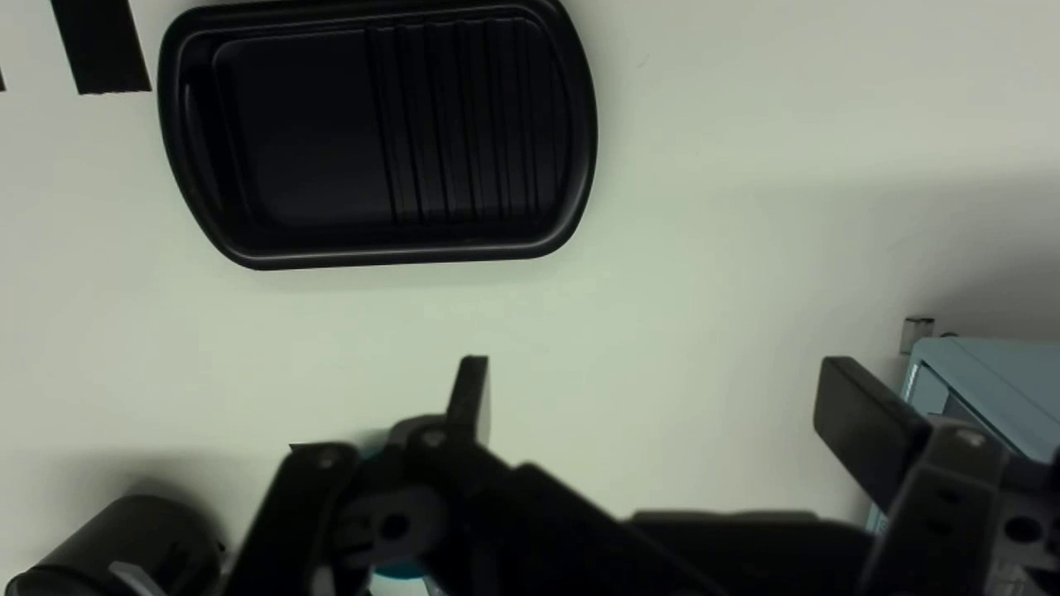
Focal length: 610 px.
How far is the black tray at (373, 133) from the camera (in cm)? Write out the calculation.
True span ≈ 25.8 cm
Opposite edges: (163, 140), (596, 121)
Apparent span = √((596 - 163)² + (140 - 121)²) = 433 px
Distance from the camera = focal length · true span / apparent span = 610 · 25.8 / 433 = 36.3 cm
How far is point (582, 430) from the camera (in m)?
0.450
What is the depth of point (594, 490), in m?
0.469
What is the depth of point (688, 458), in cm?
45.1
